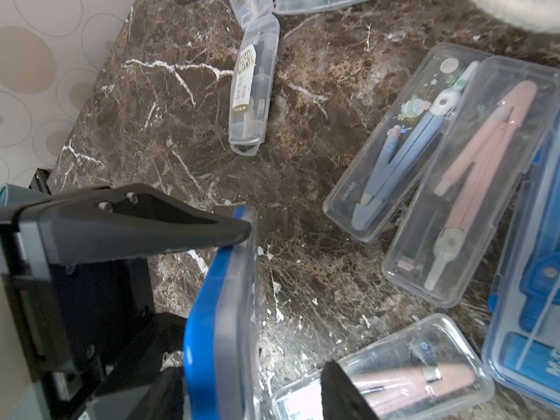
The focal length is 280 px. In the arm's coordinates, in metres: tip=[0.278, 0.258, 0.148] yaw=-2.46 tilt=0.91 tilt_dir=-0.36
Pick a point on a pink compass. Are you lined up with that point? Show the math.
Pink compass: pixel (478, 149)
Spot straight below the gripper: (251, 379)
Error right in the picture ≈ 0.090 m
Error up in the picture ≈ 0.109 m
Picture right, in the arm's axes = (cos(yaw), sin(yaw)) = (cos(-2.46), sin(-2.46)) = (-0.777, -0.630)
Picture up, in the arm's axes = (-sin(yaw), cos(yaw)) = (0.630, -0.777)
Move = error right × picture right + error up × picture up = 0.090 × (-0.777, -0.630) + 0.109 × (0.630, -0.777) = (-0.001, -0.141) m
Target = tip + move = (0.278, 0.258) + (-0.001, -0.141) = (0.277, 0.117) m
Distance to move = √((-0.001)² + (-0.141)²) = 0.141 m
Lined up (within 0.02 m)? 0.141 ≥ 0.02, so no
